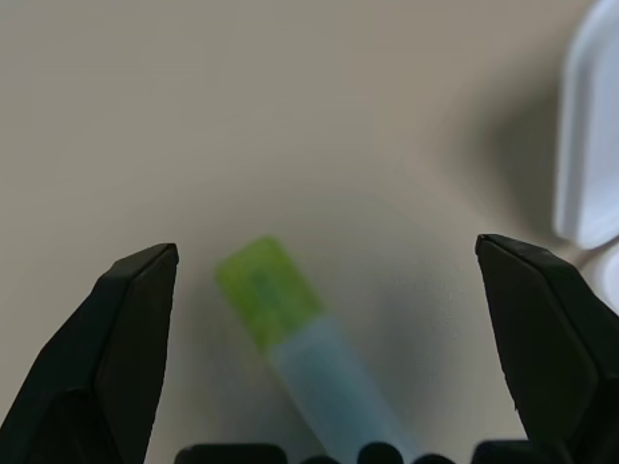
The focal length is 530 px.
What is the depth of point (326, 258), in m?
0.195
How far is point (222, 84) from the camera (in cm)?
22.6
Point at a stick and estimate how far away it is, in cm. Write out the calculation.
Pixel: (324, 377)
Edge pixels: (280, 383), (345, 341)
Size in pixels = √((345 − 280)² + (383 − 341)²) = 77 px
True size ≈ 2.6 cm
Depth = focal length × true size ÷ size in pixels = 530 × 2.6 ÷ 77 = 17.9 cm
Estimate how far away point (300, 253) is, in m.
0.197
